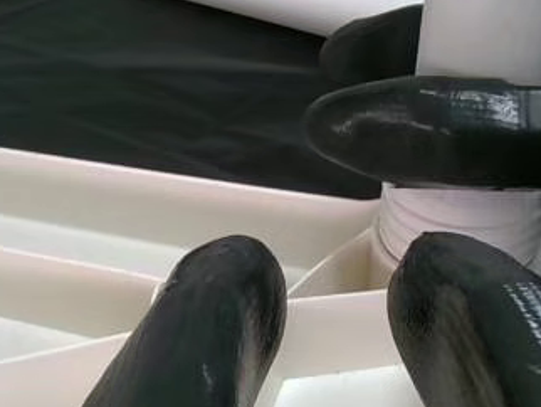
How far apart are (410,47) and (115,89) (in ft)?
0.774

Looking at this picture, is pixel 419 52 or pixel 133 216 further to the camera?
pixel 133 216

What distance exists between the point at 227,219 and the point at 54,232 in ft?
0.261

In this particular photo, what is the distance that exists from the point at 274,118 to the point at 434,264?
29.0cm

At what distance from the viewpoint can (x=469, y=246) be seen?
0.089m

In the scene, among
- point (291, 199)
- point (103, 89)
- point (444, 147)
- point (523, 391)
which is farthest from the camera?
point (103, 89)

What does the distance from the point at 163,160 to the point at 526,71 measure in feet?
0.643

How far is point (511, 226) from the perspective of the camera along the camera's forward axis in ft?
0.641

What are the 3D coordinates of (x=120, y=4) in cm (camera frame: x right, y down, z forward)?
(-11.5, -15.2, 52.8)

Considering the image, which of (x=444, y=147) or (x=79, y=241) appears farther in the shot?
(x=79, y=241)

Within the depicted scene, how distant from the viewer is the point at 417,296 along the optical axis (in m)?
0.090

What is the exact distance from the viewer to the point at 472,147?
17.0 centimetres

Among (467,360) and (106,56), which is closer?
(467,360)

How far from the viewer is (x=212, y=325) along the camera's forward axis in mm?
72

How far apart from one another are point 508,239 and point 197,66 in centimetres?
27.7

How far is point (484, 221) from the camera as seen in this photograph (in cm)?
19.4

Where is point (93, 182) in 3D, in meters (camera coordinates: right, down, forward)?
(-0.070, -0.008, 0.272)

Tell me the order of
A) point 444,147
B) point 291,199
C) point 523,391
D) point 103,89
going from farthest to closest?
1. point 103,89
2. point 291,199
3. point 444,147
4. point 523,391

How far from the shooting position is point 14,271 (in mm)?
230

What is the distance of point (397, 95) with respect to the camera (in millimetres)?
177

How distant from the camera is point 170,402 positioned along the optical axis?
6.2 centimetres

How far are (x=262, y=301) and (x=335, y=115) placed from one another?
10.5cm

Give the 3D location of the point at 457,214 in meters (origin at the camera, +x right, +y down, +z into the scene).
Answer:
(0.053, 0.003, 0.194)
